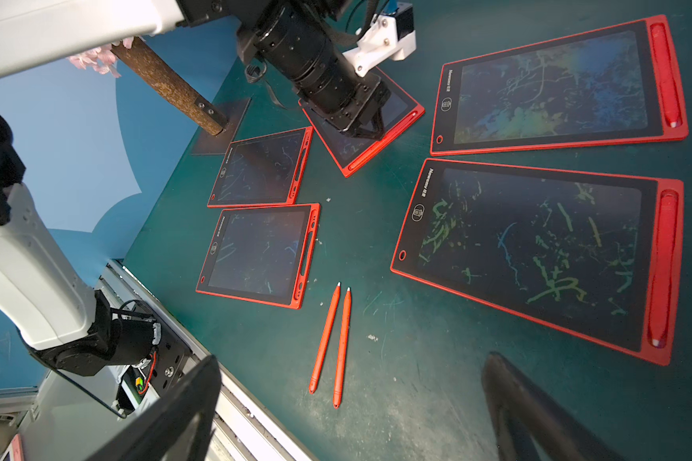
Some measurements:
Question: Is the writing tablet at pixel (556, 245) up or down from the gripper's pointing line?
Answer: down

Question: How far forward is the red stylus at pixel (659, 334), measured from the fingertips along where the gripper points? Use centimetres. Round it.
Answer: 8

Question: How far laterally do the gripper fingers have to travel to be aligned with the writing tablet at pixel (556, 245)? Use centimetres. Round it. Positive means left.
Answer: -20

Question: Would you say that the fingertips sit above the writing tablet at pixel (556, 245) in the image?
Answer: no

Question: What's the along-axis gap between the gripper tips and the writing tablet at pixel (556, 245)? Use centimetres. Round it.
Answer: 15

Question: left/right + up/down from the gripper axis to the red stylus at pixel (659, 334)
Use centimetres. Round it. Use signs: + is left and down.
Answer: [-24, 7]

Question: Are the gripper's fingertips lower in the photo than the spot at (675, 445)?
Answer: no

